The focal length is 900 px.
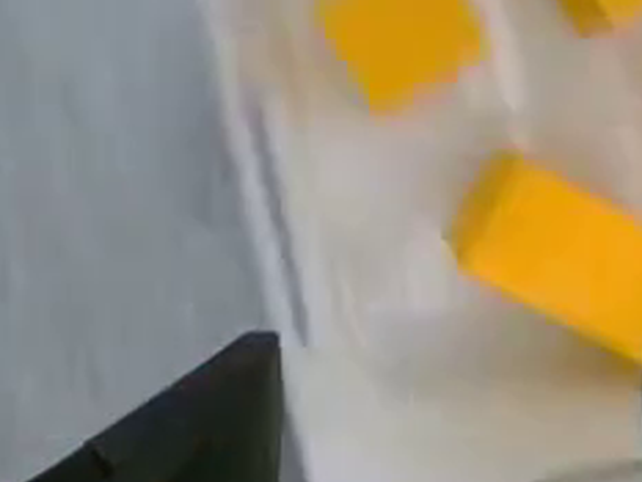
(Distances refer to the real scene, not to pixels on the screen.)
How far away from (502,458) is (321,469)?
0.048 m

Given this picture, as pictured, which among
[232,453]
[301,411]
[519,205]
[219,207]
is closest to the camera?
[232,453]

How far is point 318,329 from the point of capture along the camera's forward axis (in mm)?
227

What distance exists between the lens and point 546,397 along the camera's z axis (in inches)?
8.67

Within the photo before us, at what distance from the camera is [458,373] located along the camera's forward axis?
23.8 centimetres

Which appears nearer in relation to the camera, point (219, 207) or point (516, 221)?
point (516, 221)

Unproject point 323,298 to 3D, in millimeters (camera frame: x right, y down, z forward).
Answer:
(1, 15, 234)

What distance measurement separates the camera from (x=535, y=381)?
23.0cm

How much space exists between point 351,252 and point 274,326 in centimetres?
3.0

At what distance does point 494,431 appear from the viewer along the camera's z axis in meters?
0.207

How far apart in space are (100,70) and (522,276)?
0.120 meters

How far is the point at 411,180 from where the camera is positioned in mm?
233

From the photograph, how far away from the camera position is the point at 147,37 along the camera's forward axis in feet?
0.765

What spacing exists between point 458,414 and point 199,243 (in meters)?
0.082

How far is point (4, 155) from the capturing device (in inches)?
9.47

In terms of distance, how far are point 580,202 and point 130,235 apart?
118mm

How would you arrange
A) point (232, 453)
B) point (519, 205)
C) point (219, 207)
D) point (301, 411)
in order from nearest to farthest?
point (232, 453) < point (301, 411) < point (519, 205) < point (219, 207)

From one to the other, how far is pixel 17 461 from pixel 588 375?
0.521 feet

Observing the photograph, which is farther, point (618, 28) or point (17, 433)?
point (17, 433)

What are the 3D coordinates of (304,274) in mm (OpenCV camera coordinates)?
(-4, 8, 225)

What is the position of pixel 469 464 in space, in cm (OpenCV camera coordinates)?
(3.3, 4.8, 19.3)

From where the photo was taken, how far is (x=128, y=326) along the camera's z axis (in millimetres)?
247

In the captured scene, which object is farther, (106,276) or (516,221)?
(106,276)
